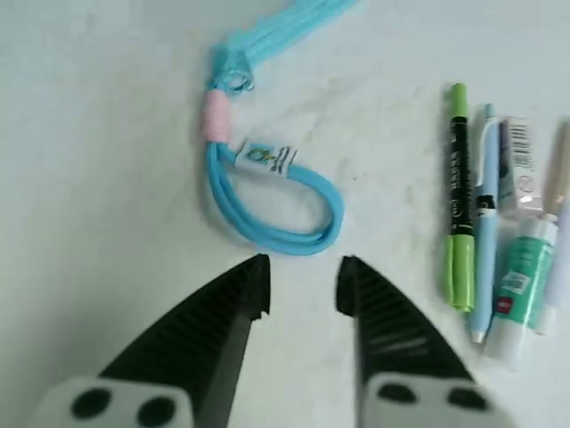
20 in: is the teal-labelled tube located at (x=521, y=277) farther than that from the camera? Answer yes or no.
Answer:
no
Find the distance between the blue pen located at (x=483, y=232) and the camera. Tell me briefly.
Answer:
Close to 9.1 in.
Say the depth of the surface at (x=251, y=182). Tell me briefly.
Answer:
Close to 9.1 in.
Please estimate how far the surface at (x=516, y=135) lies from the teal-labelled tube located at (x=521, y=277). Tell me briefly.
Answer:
Just about 3.7 in.
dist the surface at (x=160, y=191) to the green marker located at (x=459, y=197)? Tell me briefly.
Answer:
It comes to 6.7 in.
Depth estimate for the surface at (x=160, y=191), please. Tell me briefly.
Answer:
Maybe 8.9 in.
